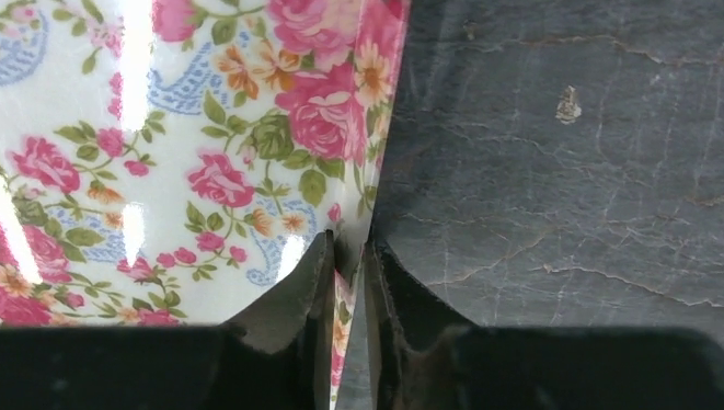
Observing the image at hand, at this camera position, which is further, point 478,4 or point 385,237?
point 385,237

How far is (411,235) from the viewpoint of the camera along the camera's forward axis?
15.2cm

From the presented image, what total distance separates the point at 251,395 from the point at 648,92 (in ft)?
0.40

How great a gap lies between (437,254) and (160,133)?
3.66 inches

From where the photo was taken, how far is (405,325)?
0.253ft

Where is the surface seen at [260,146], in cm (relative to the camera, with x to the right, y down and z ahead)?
(-2.9, -1.7, 13.3)

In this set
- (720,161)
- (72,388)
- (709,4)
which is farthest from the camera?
(720,161)

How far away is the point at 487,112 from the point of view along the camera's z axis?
0.412 ft

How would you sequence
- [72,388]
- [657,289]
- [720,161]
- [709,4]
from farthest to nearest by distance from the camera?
[657,289]
[720,161]
[709,4]
[72,388]

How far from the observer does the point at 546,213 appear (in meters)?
0.14

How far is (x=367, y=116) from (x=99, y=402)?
99mm

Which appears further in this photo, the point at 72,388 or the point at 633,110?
the point at 633,110

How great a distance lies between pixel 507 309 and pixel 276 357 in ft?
0.47

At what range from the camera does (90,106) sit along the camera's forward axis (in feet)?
0.42

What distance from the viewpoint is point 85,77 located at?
0.404 ft

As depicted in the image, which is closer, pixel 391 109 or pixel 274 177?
pixel 391 109

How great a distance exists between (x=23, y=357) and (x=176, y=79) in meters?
0.10

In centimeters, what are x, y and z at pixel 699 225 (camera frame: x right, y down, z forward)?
(10.1, 0.6, 14.3)

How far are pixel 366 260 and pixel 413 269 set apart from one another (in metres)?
0.04

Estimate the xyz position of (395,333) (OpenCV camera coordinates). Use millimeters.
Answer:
(5, 19, 73)

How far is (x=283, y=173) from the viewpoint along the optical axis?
138 millimetres

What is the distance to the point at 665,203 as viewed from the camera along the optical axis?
0.14m

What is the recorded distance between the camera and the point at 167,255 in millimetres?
160
